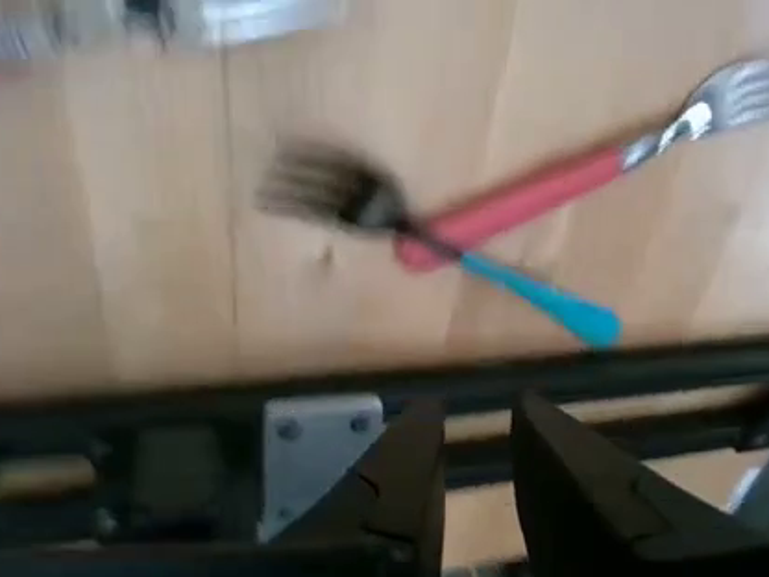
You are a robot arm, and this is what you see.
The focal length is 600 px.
[INFO] the crossed pink fork at (566, 182) approach depth from fingertips: 147 millimeters
[INFO] the crossed pink fork at (566, 182) lateral side relative to the gripper: right
[INFO] vertical end effector jog to the crossed pink fork at (566, 182) in wrist frame: up by 27 millimeters
